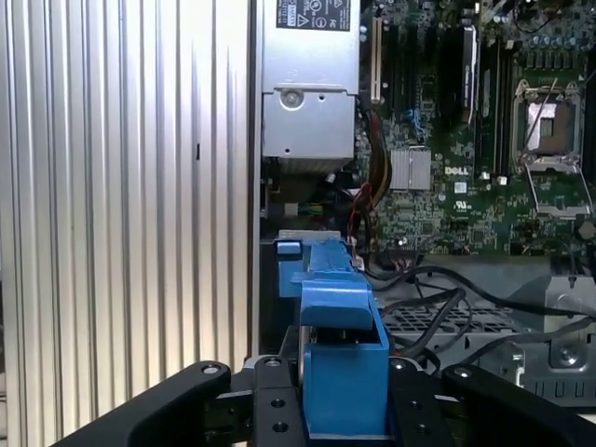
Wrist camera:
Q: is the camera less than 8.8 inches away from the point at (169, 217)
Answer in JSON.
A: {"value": false}
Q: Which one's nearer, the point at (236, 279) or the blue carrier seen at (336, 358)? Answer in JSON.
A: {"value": "blue carrier seen at (336, 358)"}
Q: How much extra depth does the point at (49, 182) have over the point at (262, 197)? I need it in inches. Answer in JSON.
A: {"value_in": 5.0}
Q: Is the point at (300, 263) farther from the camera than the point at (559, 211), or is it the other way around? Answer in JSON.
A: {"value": "point at (559, 211)"}
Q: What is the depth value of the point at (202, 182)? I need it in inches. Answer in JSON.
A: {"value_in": 16.3}
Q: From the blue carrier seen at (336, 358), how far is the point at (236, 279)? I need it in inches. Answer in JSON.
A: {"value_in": 12.8}
